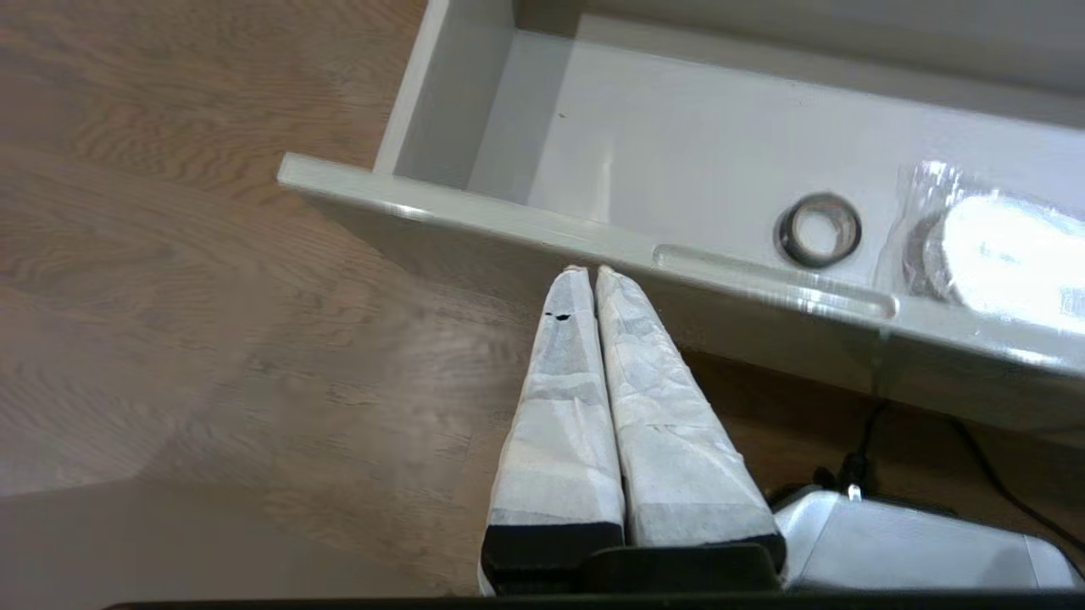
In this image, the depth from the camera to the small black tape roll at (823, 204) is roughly 49.3 cm.
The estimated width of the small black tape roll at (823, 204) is 7.4 cm.
